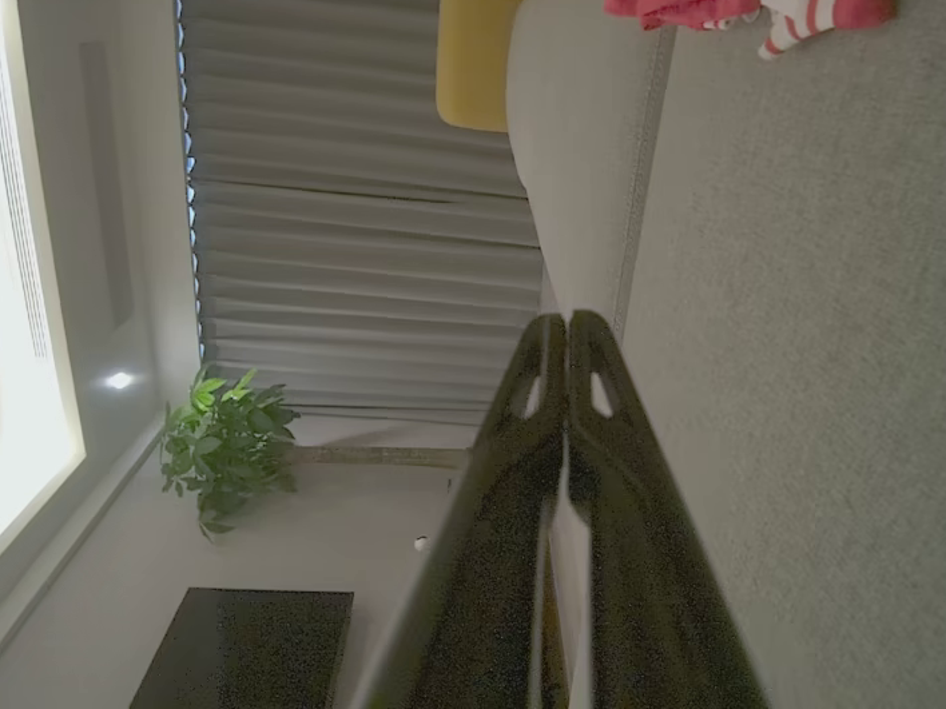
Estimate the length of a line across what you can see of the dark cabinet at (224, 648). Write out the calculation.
Real size ~ 71.6 cm
Endpoints: (158, 648), (344, 648)
Size in the image = 344 - 158 = 186 px
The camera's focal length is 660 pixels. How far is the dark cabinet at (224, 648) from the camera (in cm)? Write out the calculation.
Depth = focal length * real size / size in the image = 660 * 71.6 / 186 = 254.1 cm
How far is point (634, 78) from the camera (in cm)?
63.5
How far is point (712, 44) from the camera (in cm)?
32.0
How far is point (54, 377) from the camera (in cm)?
293.6
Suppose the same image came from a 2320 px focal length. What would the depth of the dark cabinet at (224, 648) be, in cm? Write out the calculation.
Depth = focal length * real size / size in the image = 2320 * 71.6 / 186 = 893.1 cm
